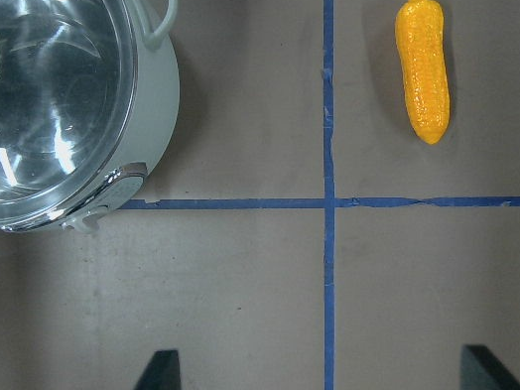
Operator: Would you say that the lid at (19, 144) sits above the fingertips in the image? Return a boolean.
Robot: True.
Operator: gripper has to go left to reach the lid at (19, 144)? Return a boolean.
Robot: true
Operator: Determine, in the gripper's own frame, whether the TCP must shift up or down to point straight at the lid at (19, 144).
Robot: Up.
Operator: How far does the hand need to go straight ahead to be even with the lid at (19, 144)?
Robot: 21.3 centimeters forward.
